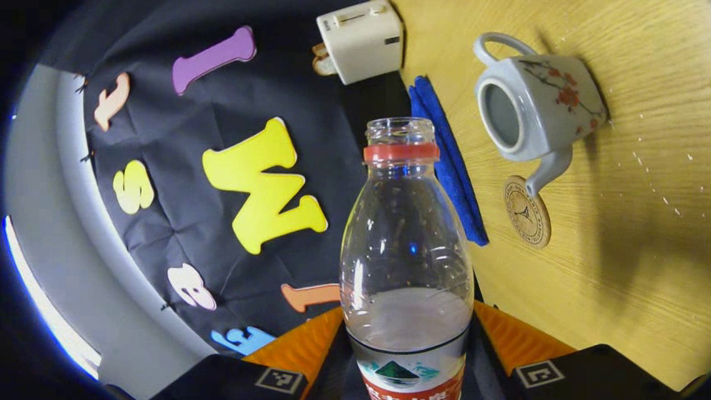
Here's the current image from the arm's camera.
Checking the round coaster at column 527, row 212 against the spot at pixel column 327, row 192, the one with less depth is the round coaster at column 527, row 212.
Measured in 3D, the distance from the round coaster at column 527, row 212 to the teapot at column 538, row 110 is 19.8 cm.
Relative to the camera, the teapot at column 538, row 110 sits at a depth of 9.4 cm.
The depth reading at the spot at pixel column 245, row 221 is 69.9 cm.
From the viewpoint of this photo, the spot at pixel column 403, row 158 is 9.4 cm away.
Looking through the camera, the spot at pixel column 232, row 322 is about 82.9 cm away.
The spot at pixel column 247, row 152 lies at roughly 66.3 cm from the camera.
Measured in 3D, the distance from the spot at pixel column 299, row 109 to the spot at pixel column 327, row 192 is 24.7 cm.
